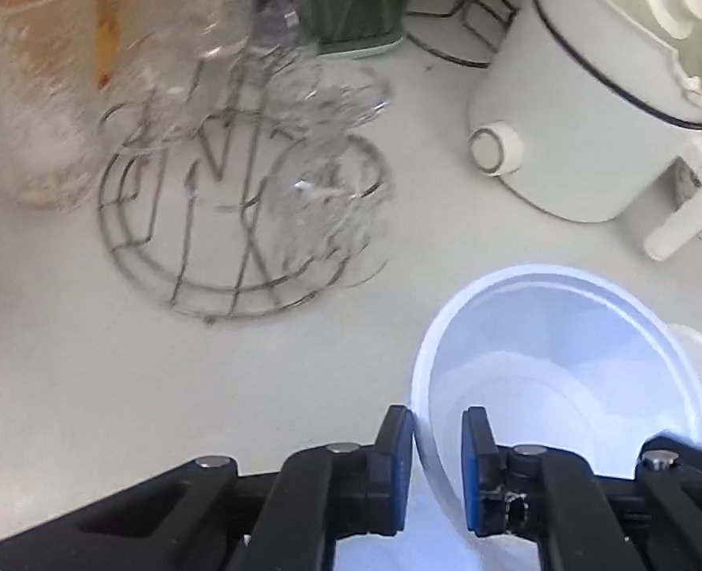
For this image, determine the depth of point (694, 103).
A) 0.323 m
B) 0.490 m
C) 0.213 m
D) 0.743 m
A

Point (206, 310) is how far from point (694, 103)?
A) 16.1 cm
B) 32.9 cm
B

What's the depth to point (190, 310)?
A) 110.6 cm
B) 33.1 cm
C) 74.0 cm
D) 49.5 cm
B

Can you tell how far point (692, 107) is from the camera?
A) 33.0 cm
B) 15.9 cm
A

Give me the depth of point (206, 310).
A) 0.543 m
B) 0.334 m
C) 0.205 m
B

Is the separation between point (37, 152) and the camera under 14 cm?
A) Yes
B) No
B

